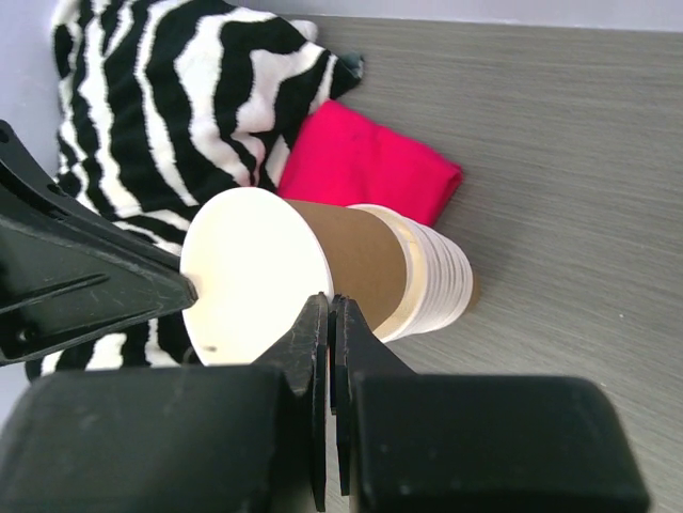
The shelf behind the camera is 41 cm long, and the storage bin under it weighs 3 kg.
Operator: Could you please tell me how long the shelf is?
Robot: The shelf is 41 cm long.
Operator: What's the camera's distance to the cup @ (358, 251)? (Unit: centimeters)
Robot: Around 18.6 cm.
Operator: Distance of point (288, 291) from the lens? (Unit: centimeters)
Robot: Around 19.2 cm.
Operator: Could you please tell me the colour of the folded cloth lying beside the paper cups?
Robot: The folded cloth is a bright pinkish red.
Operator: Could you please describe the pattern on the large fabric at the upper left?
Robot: It has an irregular black and white striped pattern, much like a zebra's.
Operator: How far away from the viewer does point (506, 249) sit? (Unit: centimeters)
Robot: Around 43.3 cm.
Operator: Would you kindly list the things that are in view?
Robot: In view are a stack of paper cups, a folded cloth, a larger patterned fabric, a wood-grain surface and parts of a black gripper.
